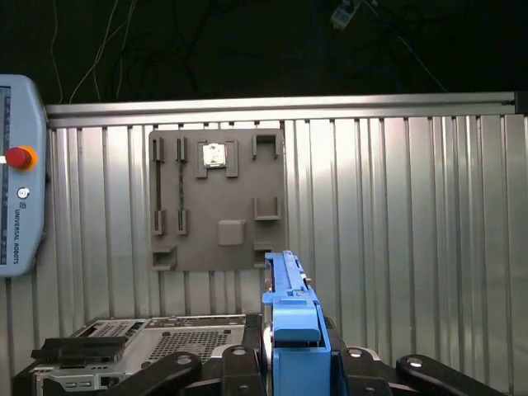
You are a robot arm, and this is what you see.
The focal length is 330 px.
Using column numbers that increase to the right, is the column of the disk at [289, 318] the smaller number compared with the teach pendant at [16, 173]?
no
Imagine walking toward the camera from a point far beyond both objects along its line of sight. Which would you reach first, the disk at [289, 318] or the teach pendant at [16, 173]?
the teach pendant
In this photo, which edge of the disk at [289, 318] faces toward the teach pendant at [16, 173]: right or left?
left
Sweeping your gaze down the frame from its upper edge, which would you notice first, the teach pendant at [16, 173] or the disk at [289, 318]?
the teach pendant
